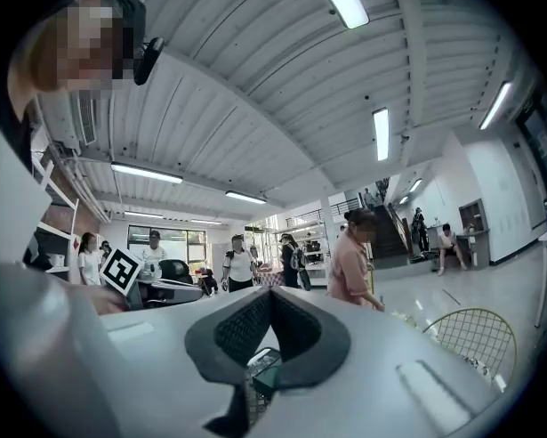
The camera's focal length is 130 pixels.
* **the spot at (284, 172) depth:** 116.7 in.
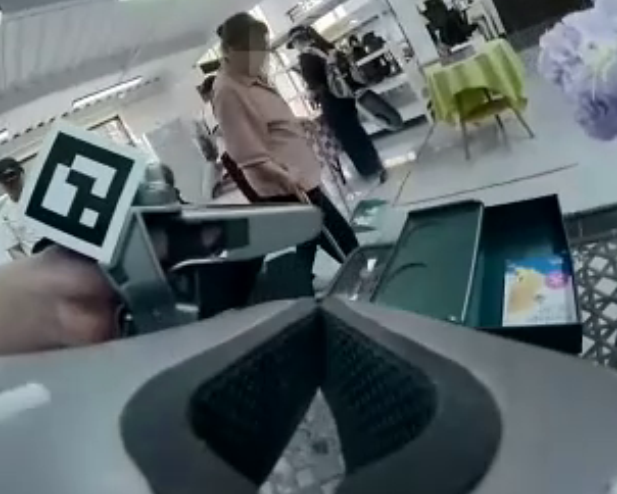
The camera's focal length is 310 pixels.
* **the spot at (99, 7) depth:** 83.3 in.
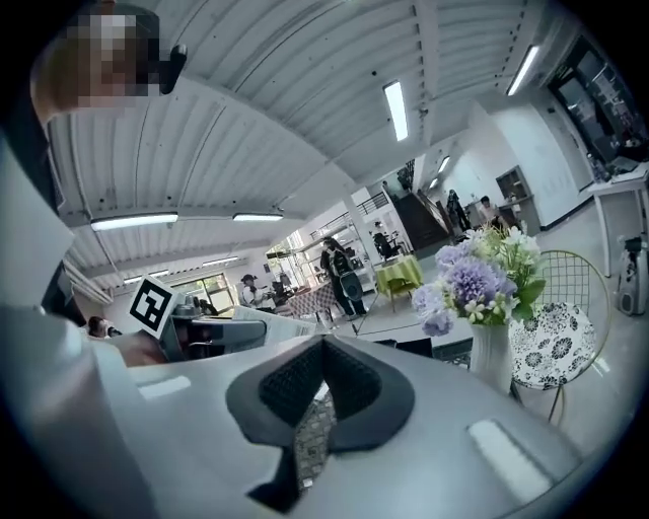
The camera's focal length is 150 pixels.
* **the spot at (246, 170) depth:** 79.0 in.
